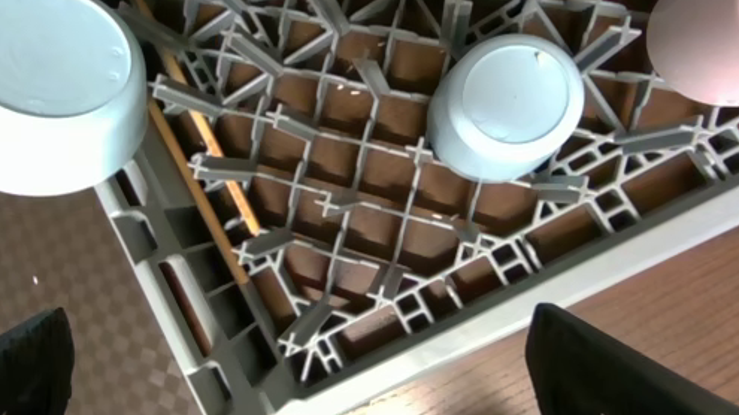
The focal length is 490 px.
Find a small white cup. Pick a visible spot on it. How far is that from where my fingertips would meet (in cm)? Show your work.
Where the fingertips would meet: at (301, 347), depth ≈ 9.5 cm
Small white cup: at (505, 112), depth ≈ 21.1 cm
Forward = object depth - fingertip depth = 21.1 - 9.5 = 11.6 cm
Right of the fingertips ≈ 8.9 cm
Down from the fingertips ≈ -6.0 cm
Straight-line distance = sqrt(forward^2 + right^2 + down^2) = sqrt(11.6^2 + 8.9^2 + (-6.0)^2) = 15.8 cm
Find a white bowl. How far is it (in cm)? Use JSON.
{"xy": [27, 88], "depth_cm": 22.7}
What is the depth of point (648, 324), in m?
0.285
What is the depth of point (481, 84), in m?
0.213
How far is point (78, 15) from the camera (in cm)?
25.5
